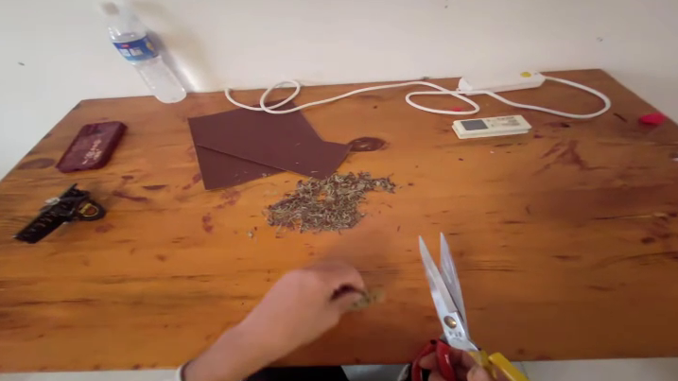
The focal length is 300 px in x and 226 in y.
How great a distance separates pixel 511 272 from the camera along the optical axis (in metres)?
0.347

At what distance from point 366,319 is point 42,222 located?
18.85 inches

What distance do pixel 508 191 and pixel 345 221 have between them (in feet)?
0.807

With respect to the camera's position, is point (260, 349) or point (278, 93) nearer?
point (260, 349)

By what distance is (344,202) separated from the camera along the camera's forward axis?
1.426 feet

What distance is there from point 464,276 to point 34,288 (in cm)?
53.6

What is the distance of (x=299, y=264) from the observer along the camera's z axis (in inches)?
14.81

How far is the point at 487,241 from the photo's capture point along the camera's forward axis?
377 millimetres

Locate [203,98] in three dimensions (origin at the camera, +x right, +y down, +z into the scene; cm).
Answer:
(-30.2, -27.0, 67.3)

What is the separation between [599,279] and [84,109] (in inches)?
39.29

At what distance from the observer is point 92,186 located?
50.2 centimetres

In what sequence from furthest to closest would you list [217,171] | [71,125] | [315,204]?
1. [71,125]
2. [217,171]
3. [315,204]

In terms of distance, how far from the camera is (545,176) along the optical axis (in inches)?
17.66

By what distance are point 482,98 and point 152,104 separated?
0.705 m

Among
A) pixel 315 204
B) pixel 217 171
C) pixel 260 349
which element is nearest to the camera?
pixel 260 349

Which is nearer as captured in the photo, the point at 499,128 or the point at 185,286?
the point at 185,286

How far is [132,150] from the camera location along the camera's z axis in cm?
56.3

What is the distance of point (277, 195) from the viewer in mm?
456

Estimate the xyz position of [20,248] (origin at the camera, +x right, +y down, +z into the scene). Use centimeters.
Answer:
(-44.6, 10.9, 41.5)

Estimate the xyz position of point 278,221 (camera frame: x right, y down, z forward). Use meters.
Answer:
(-0.086, 0.059, 0.421)

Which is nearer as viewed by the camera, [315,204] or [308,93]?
[315,204]

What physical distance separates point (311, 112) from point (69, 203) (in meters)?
0.446

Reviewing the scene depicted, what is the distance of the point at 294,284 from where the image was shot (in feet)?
0.832
